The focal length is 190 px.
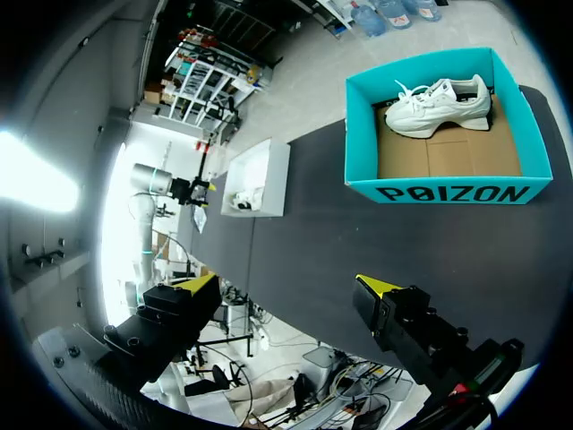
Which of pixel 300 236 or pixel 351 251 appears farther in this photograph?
pixel 300 236

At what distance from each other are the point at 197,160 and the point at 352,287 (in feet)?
17.07

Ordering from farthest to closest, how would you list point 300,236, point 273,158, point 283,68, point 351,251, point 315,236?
point 283,68, point 273,158, point 300,236, point 315,236, point 351,251

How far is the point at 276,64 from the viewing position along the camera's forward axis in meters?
2.82

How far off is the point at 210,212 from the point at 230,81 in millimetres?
3421

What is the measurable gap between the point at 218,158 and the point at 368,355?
440.3 centimetres

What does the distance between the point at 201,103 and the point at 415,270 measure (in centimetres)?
443.0

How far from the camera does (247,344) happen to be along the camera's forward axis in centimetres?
190.8

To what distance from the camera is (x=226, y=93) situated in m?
3.65

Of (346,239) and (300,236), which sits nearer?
(346,239)

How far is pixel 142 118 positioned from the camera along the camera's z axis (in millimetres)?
3388

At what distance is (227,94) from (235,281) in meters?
4.29

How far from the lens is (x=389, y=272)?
0.38m

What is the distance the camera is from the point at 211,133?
4635 mm

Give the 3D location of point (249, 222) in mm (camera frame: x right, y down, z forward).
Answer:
(-184, 53, 887)

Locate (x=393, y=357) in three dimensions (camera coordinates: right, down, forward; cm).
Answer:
(25.7, 35.8, 30.4)

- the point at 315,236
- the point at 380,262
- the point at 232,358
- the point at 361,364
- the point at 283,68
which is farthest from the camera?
the point at 283,68

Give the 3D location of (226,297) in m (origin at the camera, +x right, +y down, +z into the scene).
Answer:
(-0.810, 1.126, 2.198)

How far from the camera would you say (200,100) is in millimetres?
3271

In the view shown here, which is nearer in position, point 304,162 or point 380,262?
point 380,262

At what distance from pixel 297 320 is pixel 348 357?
83.5cm

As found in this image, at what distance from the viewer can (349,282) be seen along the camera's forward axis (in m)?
0.46

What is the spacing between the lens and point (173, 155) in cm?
416.5
